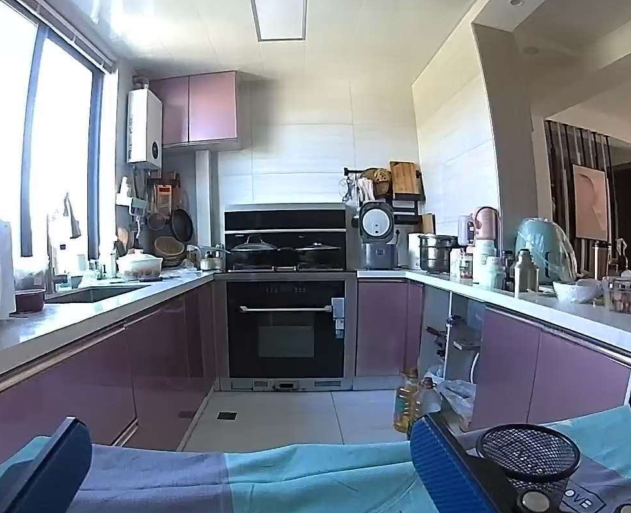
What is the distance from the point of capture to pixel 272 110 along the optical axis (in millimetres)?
2922

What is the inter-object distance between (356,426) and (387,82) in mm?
2496

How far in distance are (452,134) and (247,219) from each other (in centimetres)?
153.4

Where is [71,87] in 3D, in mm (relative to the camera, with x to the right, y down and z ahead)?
(-1330, -1027, 1822)

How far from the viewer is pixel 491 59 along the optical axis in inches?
71.49

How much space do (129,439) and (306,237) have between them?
194.7 cm

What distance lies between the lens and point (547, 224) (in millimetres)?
1624

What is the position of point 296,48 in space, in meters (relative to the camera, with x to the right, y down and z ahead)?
(-0.076, -1.383, 2.384)

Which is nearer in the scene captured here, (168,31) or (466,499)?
(466,499)

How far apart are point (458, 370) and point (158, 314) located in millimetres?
1366

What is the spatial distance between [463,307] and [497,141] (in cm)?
85.2

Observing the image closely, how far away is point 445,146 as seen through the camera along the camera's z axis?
97.29 inches

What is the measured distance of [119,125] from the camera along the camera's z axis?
2.20 meters

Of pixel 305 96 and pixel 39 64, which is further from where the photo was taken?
pixel 305 96

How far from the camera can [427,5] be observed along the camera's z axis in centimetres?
182.0

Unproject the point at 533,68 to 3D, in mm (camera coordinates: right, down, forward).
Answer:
(1687, -1442, 2427)

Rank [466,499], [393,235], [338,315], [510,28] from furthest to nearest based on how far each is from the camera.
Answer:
[393,235]
[338,315]
[510,28]
[466,499]

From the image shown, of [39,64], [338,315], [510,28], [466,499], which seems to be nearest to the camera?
[466,499]

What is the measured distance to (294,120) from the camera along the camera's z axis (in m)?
2.94

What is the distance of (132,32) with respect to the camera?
1894 mm

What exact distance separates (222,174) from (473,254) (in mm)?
1886

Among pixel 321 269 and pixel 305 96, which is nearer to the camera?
pixel 321 269

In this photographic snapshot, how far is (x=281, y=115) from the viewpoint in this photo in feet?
9.61
